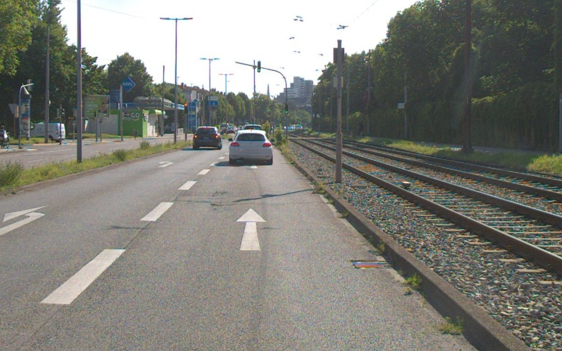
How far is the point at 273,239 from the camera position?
1070 cm

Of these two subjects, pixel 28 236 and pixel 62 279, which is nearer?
pixel 62 279

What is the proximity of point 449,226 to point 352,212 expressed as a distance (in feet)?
6.51

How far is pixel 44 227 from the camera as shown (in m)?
11.5

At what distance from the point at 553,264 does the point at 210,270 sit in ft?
11.9

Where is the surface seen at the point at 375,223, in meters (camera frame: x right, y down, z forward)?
(1.41, 0.68, 11.66)

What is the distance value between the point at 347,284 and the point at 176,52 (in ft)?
157

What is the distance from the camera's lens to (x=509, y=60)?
4451 centimetres

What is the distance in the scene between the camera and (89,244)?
32.8 ft

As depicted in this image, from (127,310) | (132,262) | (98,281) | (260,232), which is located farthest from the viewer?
(260,232)

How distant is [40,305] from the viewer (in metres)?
6.65

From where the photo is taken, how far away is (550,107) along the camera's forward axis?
38259 mm

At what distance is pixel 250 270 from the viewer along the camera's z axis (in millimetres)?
8466

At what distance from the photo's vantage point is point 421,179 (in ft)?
73.1

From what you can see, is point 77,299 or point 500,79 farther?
point 500,79

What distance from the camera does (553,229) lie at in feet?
37.9

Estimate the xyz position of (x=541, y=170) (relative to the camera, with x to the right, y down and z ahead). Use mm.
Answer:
(8249, -159, 24725)

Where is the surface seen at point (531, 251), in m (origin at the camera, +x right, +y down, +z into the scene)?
(2.93, 0.85, 9.18)

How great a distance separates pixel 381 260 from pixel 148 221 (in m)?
4.64

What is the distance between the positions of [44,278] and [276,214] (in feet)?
20.9

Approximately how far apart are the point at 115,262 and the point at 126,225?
3201mm

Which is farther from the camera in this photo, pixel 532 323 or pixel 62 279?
pixel 62 279

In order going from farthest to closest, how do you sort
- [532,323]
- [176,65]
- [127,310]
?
[176,65] > [127,310] > [532,323]
